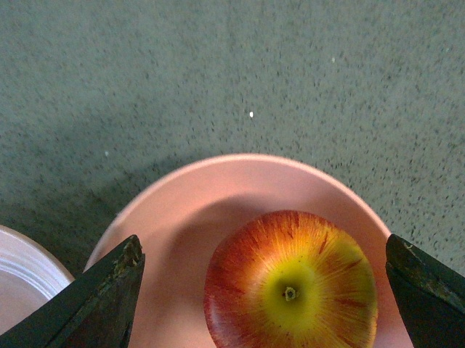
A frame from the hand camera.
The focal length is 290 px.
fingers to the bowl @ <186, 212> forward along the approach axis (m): 0.039
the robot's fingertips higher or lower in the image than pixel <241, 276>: higher
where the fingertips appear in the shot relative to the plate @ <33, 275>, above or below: above
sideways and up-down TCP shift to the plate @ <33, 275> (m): 0.111 to the left / 0.047 down
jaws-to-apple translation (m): 0.011 to the right / 0.012 down / 0.009 back
